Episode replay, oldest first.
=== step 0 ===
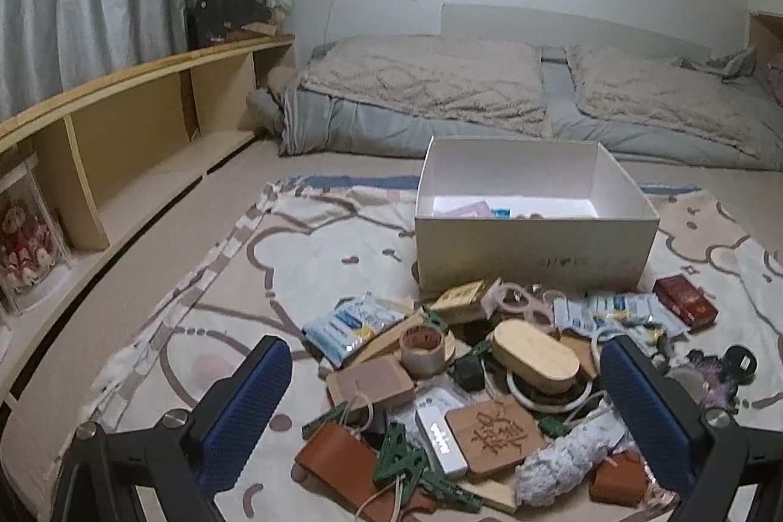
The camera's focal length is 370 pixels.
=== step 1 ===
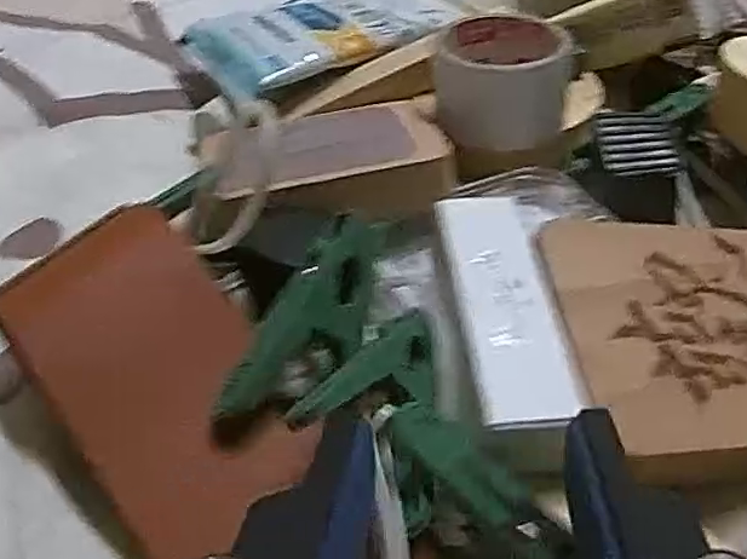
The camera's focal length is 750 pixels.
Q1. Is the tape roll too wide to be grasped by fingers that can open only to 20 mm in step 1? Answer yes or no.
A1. Yes.

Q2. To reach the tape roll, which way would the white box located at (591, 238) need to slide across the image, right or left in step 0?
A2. Left.

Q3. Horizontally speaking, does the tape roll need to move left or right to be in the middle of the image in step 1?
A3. Left.

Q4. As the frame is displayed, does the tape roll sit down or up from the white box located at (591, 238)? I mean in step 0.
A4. Down.

